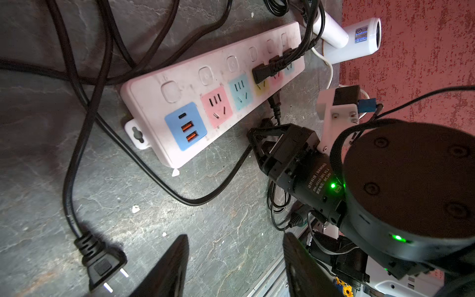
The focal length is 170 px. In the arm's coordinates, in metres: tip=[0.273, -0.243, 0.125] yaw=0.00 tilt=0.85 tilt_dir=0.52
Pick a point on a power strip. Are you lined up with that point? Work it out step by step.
Power strip: pixel (188, 100)
Going straight down, the gripper lands at: (159, 192)
Offset right in the picture ~ 0.019 m
Offset up in the picture ~ 0.086 m
Picture right, in the arm's axes = (cos(yaw), sin(yaw)) = (cos(0.00), sin(0.00)) = (1.000, 0.000)
Picture up, in the arm's axes = (-sin(yaw), cos(yaw)) = (0.000, 1.000)
Move = offset right * picture right + offset up * picture up = 0.019 * (1.000, 0.000) + 0.086 * (0.000, 1.000) = (0.019, 0.086) m
Target = tip + move = (0.273, -0.243) + (0.019, 0.086) = (0.292, -0.157) m
Length of the move = sqrt(0.019**2 + 0.086**2) = 0.088 m
Lined up (within 0.02 m)? 0.088 >= 0.02, so no
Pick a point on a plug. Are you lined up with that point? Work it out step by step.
Plug: pixel (104, 260)
Going straight down, the gripper lands at: (159, 192)
Offset right in the picture ~ -0.050 m
Offset up in the picture ~ -0.037 m
Picture right, in the arm's axes = (cos(yaw), sin(yaw)) = (cos(0.00), sin(0.00)) = (1.000, 0.000)
Picture up, in the arm's axes = (-sin(yaw), cos(yaw)) = (0.000, 1.000)
Move = offset right * picture right + offset up * picture up = -0.050 * (1.000, 0.000) + (-0.037) * (0.000, 1.000) = (-0.050, -0.037) m
Target = tip + move = (0.273, -0.243) + (-0.050, -0.037) = (0.223, -0.280) m
Length of the move = sqrt((-0.050)**2 + (-0.037)**2) = 0.062 m
Lined up (within 0.02 m)? 0.062 >= 0.02, so no
